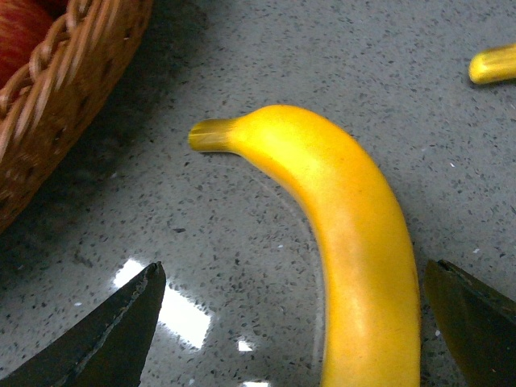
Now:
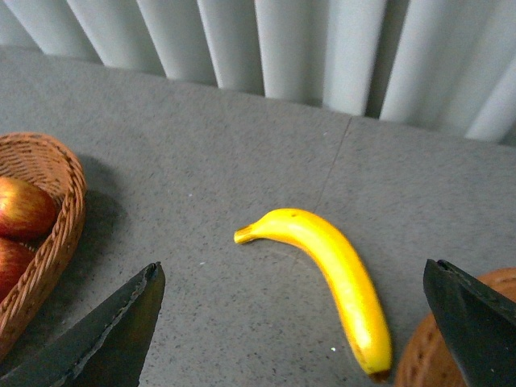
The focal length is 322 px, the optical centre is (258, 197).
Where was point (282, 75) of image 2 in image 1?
out of view
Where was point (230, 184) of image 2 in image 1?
out of view
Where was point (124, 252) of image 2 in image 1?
[232, 67]
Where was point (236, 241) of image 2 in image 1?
[481, 74]
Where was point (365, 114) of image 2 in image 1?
out of view
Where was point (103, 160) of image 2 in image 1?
out of view
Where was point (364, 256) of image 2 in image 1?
out of view
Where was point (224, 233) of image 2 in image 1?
[436, 60]
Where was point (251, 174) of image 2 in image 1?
out of view
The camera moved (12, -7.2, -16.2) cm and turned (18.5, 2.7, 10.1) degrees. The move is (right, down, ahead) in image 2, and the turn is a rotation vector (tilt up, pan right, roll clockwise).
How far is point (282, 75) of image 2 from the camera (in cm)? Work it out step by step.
Match in image 1: out of view, so can't triangulate
Depth: about 45.0 cm
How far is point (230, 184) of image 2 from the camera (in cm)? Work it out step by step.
Match in image 1: out of view, so can't triangulate
Depth: about 40.1 cm
